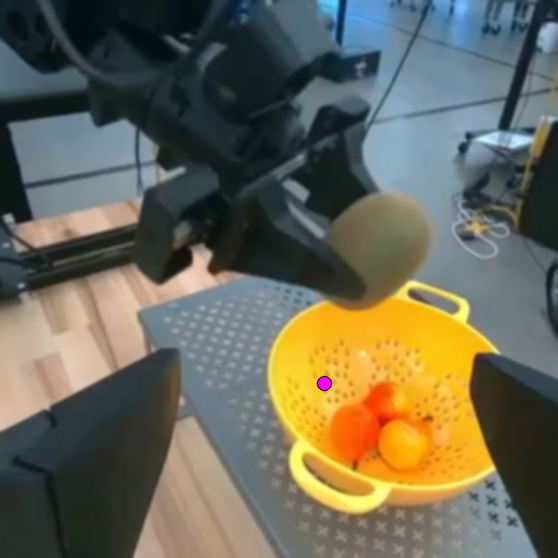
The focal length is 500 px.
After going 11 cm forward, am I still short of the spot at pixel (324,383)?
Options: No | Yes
Yes
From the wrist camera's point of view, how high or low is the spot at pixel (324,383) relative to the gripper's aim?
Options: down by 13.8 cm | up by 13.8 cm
down by 13.8 cm
